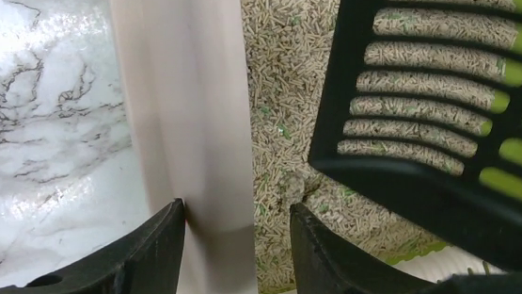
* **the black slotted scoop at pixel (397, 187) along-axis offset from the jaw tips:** 0.4 in
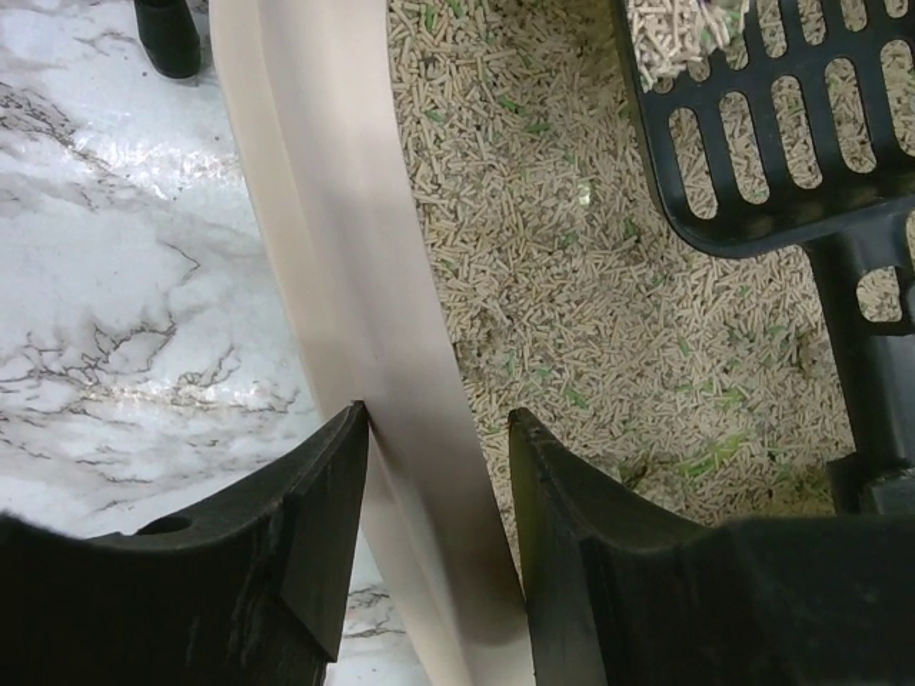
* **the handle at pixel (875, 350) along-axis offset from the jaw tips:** 0.6 in
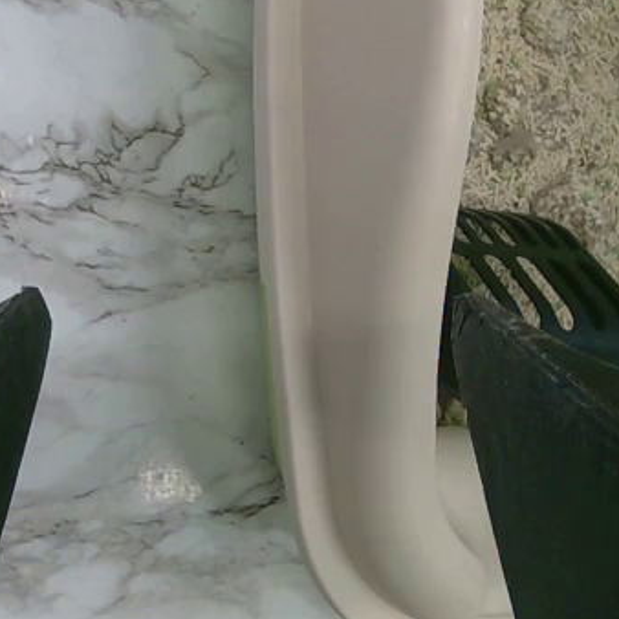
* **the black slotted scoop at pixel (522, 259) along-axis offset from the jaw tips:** 3.3 in
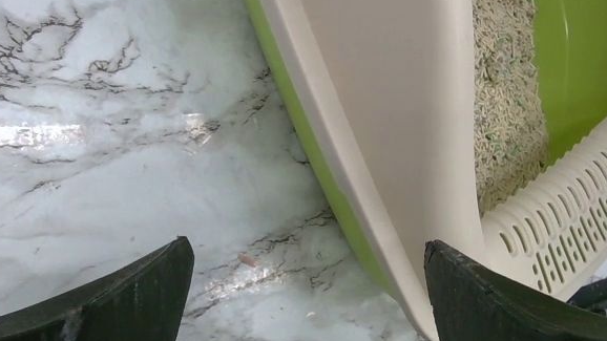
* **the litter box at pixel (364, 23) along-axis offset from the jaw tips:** 2.7 in
